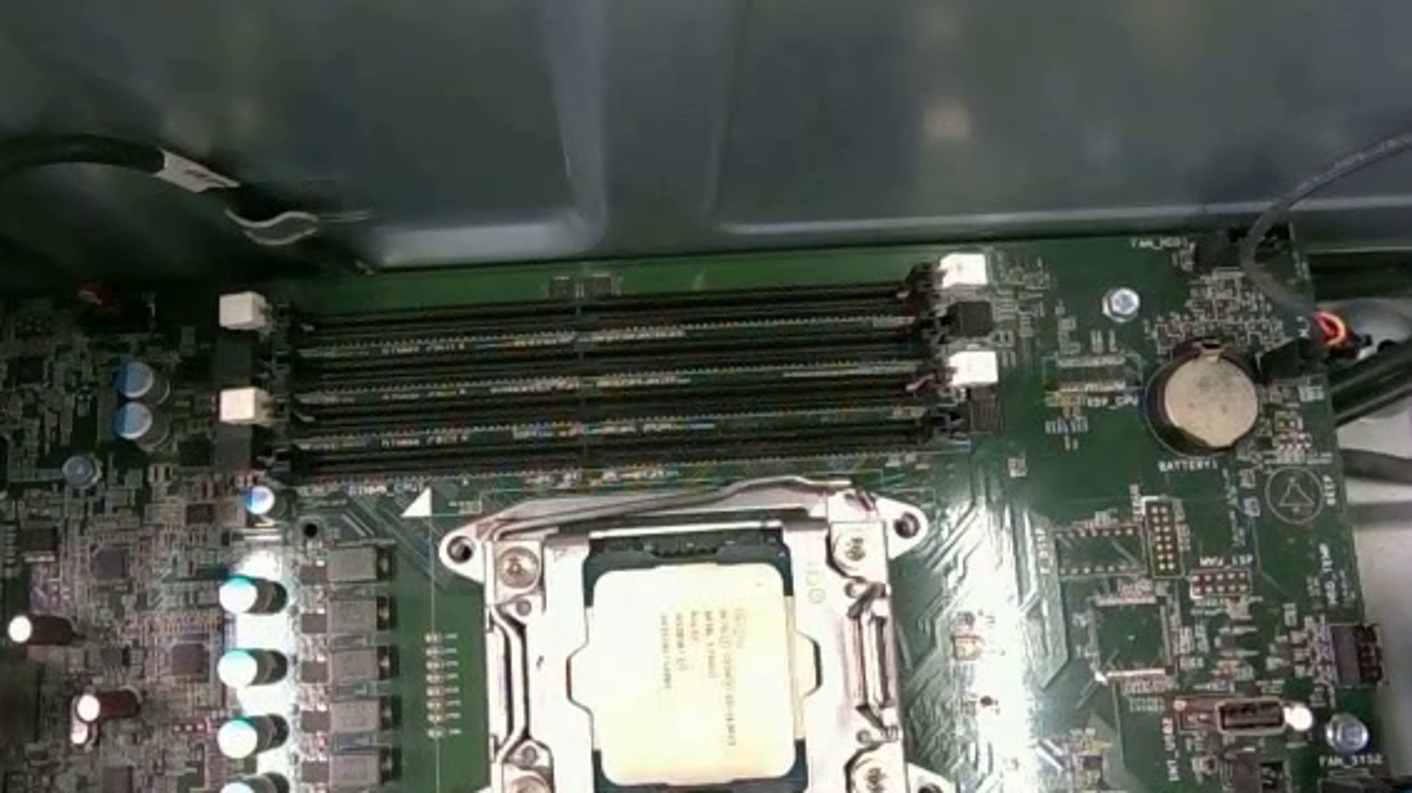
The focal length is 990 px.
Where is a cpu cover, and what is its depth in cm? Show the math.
Pixel: (522, 649)
Edges: (489, 690), (896, 656)
Apparent size = √((896 − 489)² + (690 − 656)²) = 408 px
Physical size ≈ 8.3 cm
Depth = focal length × physical size / apparent size = 990 × 8.3 / 408 = 20.1 cm
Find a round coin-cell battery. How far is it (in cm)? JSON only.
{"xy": [1201, 400], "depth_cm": 20.7}
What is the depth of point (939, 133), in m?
0.176
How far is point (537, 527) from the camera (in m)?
0.205
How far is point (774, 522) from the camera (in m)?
0.204
